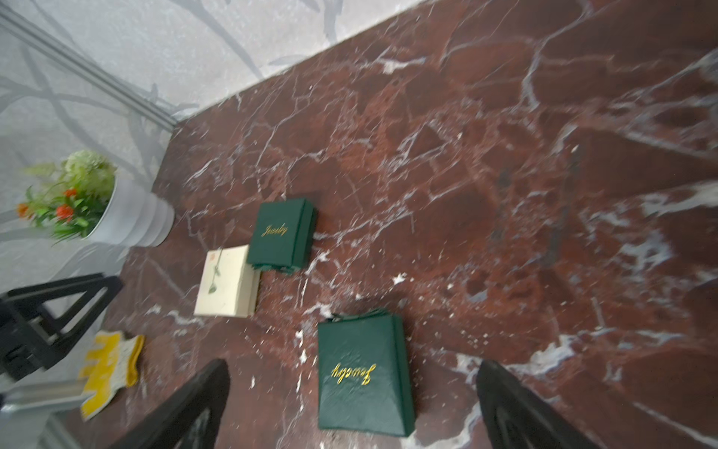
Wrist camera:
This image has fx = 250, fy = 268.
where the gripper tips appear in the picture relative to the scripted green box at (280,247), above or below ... below
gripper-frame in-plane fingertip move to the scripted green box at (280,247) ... left by 9.1 centimeters, then down by 8.1 centimeters
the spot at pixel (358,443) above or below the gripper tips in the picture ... below
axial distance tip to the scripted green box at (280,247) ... 21.6 centimeters
